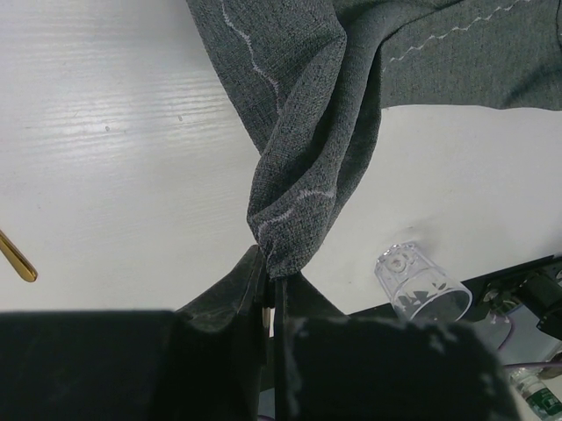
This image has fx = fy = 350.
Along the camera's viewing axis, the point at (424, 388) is 1.2 inches out.
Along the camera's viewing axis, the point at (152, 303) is 14.3 inches out.
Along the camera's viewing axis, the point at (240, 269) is 4.3 inches out.
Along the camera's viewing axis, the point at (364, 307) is 19.5 inches out.
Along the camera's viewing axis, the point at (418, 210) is 16.0 inches out.
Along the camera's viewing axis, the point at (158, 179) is 11.1 inches out.
